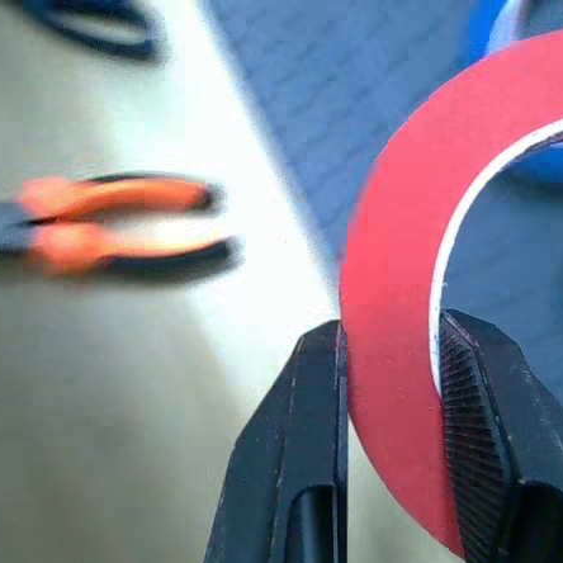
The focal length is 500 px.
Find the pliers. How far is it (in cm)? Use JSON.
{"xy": [41, 225], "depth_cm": 21.6}
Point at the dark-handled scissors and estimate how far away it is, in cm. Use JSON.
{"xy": [58, 19], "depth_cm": 27.9}
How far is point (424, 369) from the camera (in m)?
0.087
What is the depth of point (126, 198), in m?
0.250
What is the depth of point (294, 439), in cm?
6.4
